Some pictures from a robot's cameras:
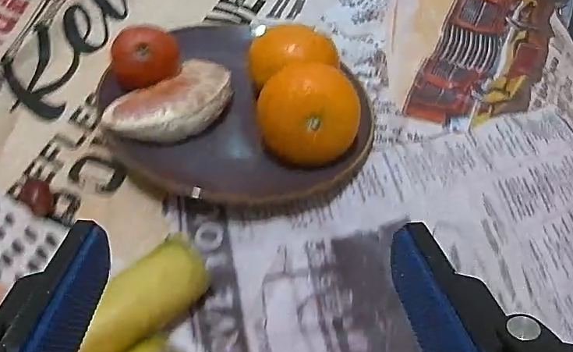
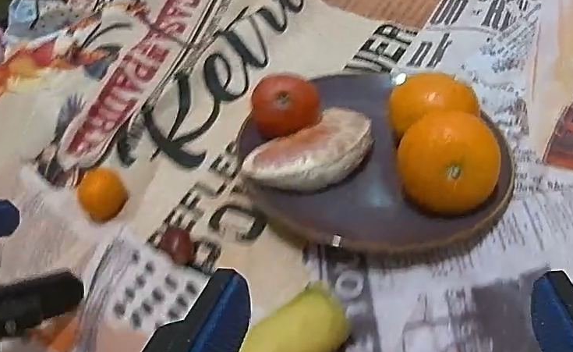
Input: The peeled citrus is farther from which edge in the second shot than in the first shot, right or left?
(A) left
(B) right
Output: (A)
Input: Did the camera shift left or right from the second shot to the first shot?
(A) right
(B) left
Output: (A)
